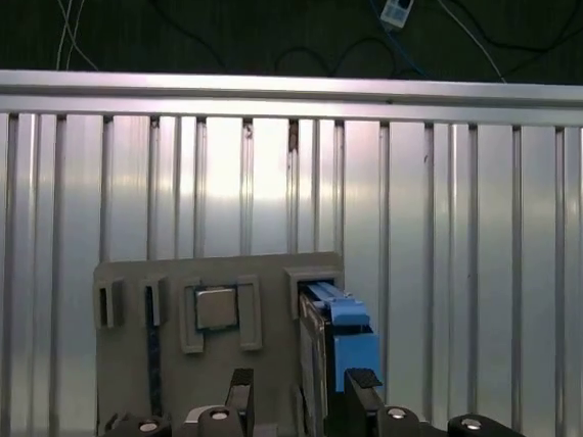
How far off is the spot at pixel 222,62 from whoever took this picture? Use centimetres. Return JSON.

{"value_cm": 119.1}

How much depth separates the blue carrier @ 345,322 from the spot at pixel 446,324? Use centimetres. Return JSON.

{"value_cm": 16.8}

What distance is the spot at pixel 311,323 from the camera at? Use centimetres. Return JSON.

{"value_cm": 23.5}

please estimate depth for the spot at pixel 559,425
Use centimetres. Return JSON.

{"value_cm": 35.9}

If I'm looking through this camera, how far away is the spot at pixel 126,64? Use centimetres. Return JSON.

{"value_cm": 117.4}

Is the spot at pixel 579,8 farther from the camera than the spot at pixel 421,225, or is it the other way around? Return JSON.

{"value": "spot at pixel 579,8"}

